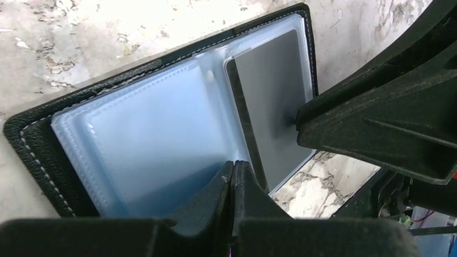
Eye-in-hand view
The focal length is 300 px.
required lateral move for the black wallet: Left
